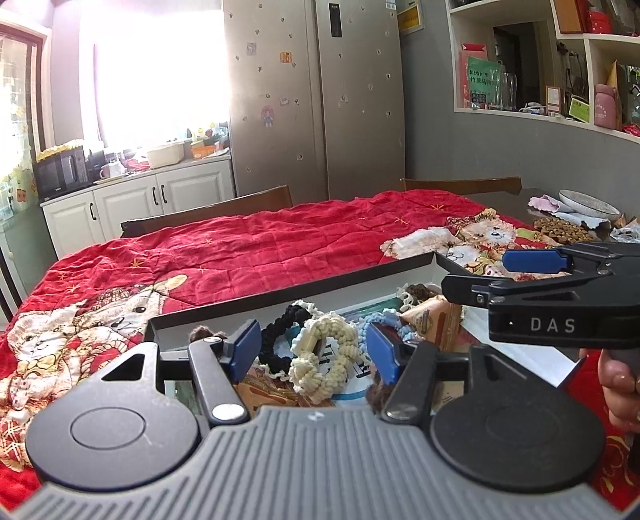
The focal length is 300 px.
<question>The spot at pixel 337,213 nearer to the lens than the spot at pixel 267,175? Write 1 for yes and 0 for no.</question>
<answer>1</answer>
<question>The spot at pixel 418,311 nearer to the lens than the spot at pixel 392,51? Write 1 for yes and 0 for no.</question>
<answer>1</answer>
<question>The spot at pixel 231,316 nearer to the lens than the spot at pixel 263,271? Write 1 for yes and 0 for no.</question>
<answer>1</answer>
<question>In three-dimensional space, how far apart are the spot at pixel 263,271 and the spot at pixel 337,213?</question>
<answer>23.6 centimeters or so.</answer>
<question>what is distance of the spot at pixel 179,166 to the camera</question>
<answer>Roughly 153.4 centimeters from the viewpoint.</answer>
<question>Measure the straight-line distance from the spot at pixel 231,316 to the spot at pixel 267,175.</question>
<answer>Roughly 118.7 centimeters.</answer>
